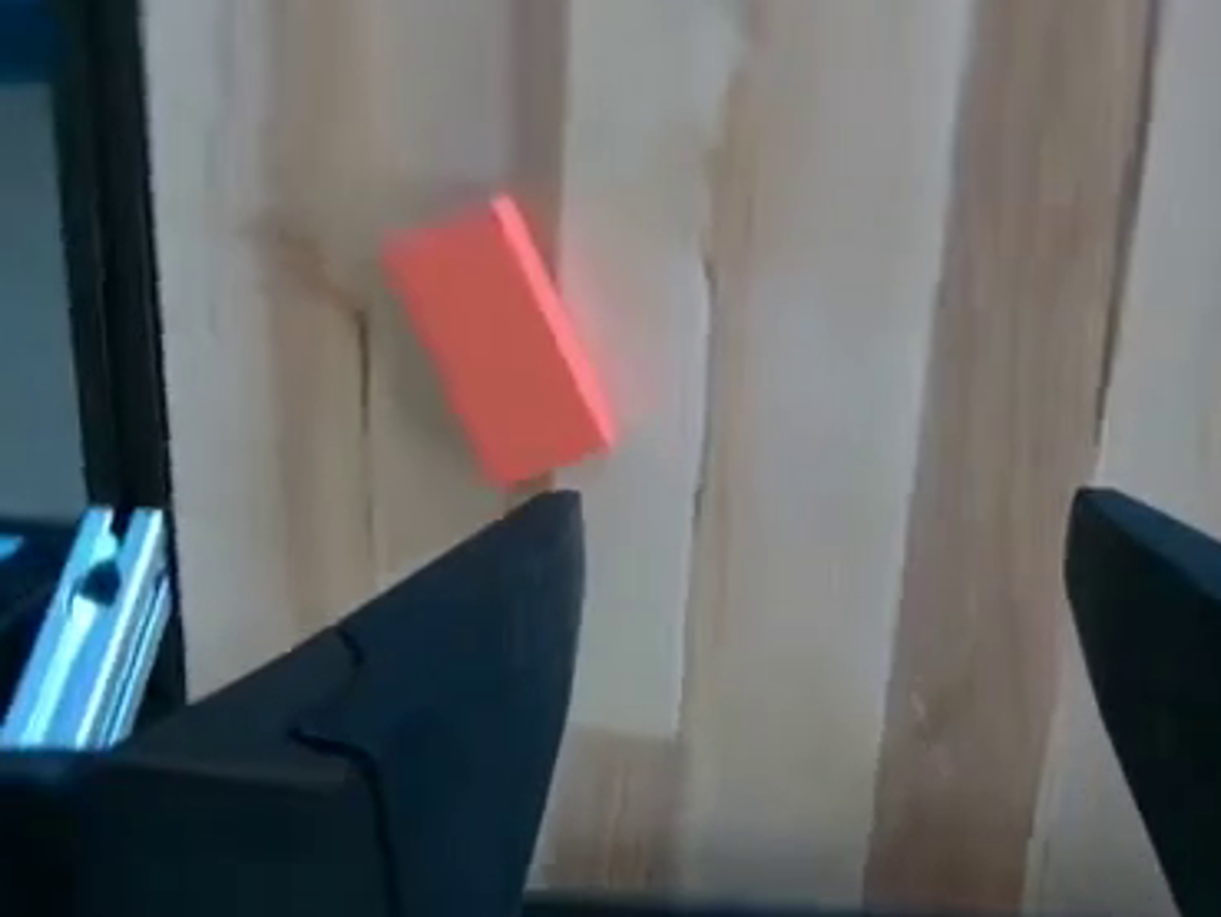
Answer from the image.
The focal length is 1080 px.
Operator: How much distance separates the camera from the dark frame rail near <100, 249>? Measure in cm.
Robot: Roughly 25 centimetres.
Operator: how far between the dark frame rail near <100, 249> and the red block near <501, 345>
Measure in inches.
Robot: Roughly 4 inches.
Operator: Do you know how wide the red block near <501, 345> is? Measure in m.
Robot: Roughly 0.03 metres.
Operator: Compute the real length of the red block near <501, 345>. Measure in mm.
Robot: Roughly 61 millimetres.
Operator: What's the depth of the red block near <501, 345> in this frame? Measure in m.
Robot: Roughly 0.24 metres.
